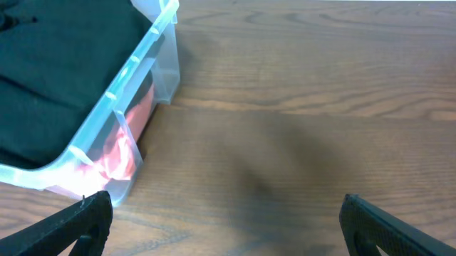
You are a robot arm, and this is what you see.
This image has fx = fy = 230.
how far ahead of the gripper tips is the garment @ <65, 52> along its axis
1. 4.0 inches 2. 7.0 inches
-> 2. 7.0 inches
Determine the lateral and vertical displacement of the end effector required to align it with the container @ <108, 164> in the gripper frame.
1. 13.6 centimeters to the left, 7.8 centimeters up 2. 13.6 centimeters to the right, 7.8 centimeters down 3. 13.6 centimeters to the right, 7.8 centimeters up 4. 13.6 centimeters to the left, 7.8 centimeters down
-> 4. 13.6 centimeters to the left, 7.8 centimeters down
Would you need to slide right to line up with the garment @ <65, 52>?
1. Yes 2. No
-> 2. No
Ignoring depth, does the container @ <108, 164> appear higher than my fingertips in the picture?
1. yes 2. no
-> 1. yes
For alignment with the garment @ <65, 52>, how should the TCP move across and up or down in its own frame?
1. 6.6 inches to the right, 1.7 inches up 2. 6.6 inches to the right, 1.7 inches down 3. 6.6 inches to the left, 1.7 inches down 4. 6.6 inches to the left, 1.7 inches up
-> 4. 6.6 inches to the left, 1.7 inches up
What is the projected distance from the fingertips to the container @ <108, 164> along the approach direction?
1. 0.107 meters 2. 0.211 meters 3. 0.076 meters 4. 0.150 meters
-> 4. 0.150 meters
